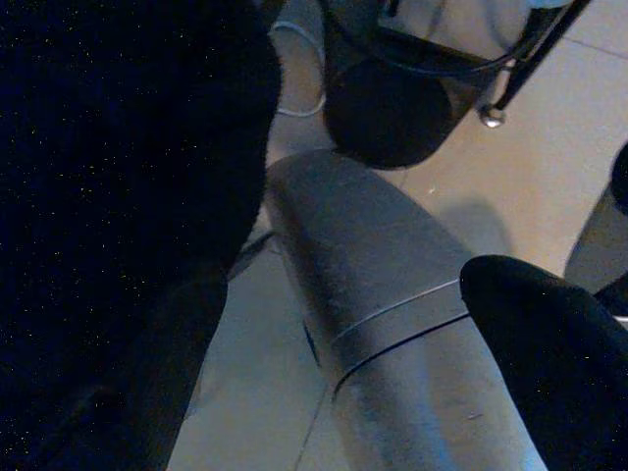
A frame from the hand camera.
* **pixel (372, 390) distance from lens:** 5 in
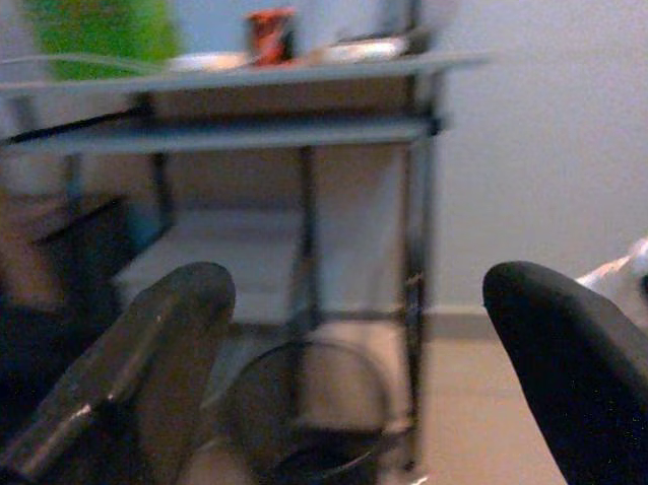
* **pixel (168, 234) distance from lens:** 38 in
